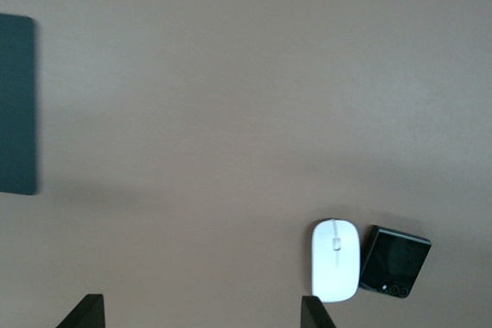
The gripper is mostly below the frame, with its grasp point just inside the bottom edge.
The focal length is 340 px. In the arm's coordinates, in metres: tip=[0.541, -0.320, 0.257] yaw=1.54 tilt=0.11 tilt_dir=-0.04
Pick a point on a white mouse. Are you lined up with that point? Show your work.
White mouse: at (335, 240)
Spot straight below the gripper: (215, 197)
Offset right in the picture ≈ 0.146 m
Offset up in the picture ≈ -0.054 m
Picture right, in the arm's axes = (cos(yaw), sin(yaw)) = (cos(1.54), sin(1.54)) = (0.031, 1.000)
Picture up, in the arm's axes = (-sin(yaw), cos(yaw)) = (-1.000, 0.031)
Move = offset right × picture right + offset up × picture up = 0.146 × (0.031, 1.000) + (-0.054) × (-1.000, 0.031) = (0.059, 0.144) m
Goal = tip + move = (0.541, -0.320) + (0.059, 0.144) = (0.600, -0.176) m
Distance to move = √(0.059² + 0.144²) = 0.156 m
Lined up (within 0.02 m)? 0.156 ≥ 0.02, so no
